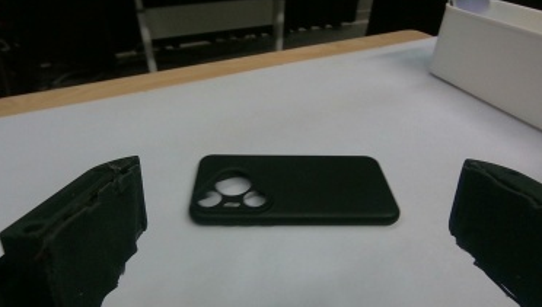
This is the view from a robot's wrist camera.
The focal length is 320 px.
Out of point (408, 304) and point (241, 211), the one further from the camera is point (241, 211).
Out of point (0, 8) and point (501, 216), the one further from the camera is point (0, 8).
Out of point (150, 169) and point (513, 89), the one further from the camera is point (513, 89).
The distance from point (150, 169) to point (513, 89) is 41.1 cm.
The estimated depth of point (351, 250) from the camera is 22.6 cm.
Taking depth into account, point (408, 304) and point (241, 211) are 12.7 cm apart.
